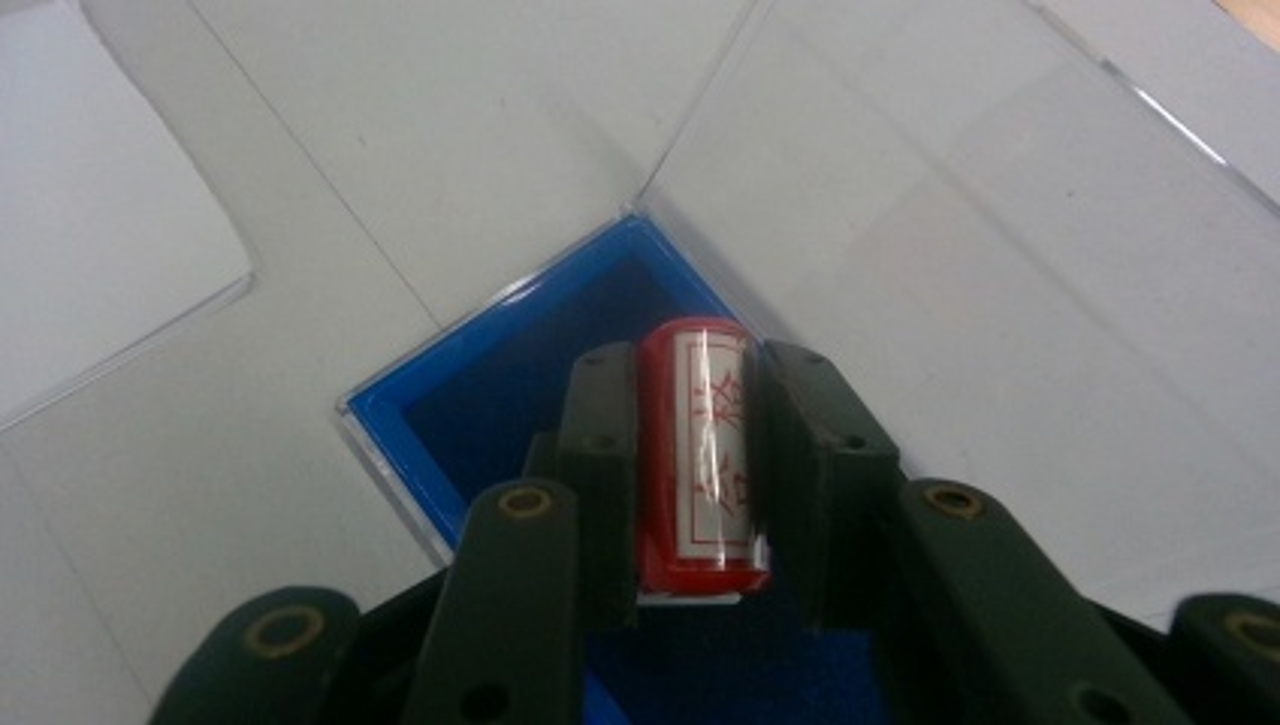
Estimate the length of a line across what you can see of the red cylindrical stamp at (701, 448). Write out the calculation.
Actual span ≈ 3.8 cm
Edges: (701, 318), (701, 593)
Span in pixels = 593 - 318 = 275 px
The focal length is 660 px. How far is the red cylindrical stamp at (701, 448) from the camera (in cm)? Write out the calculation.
Distance from the camera = focal length * actual span / span in pixels = 660 * 3.8 / 275 = 9.1 cm
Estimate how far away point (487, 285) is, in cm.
17.1
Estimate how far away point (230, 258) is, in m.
0.163
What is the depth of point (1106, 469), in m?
0.174
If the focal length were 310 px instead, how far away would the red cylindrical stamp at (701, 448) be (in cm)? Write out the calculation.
Distance from the camera = focal length * actual span / span in pixels = 310 * 3.8 / 275 = 4.3 cm
